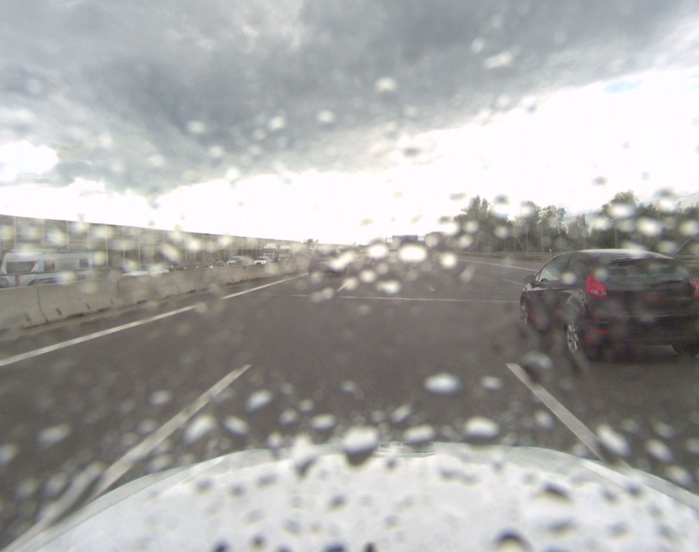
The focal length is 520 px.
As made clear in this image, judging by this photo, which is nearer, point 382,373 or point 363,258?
point 382,373

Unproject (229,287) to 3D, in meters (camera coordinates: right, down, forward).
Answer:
(-5.08, 0.43, 22.90)

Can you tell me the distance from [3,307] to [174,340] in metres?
3.67

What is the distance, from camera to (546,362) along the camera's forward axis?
22.2 ft

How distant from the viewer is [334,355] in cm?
755

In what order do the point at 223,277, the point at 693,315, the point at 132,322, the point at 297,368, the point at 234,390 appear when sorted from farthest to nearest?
the point at 223,277 > the point at 132,322 > the point at 297,368 > the point at 234,390 > the point at 693,315

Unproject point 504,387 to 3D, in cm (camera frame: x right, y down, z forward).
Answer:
(176, 122, 579)

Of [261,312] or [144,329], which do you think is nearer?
[144,329]

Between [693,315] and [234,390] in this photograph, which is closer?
[693,315]

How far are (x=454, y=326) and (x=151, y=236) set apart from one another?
73168 mm

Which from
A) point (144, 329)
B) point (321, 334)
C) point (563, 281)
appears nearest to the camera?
point (563, 281)

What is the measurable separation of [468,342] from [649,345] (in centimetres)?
340

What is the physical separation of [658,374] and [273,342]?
567 centimetres

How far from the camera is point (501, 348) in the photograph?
25.2 ft

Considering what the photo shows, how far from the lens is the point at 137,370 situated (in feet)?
23.3

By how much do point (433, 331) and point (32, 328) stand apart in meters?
7.99

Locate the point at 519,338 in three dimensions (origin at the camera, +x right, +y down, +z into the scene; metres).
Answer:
(2.81, 1.00, 8.42)

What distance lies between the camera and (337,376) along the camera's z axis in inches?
253

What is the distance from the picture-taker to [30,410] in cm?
552

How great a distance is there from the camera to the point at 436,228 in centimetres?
7561

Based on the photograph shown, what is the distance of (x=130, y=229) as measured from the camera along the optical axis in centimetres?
7073

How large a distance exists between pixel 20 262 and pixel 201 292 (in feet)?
61.3

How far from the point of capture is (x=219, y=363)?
7386 millimetres
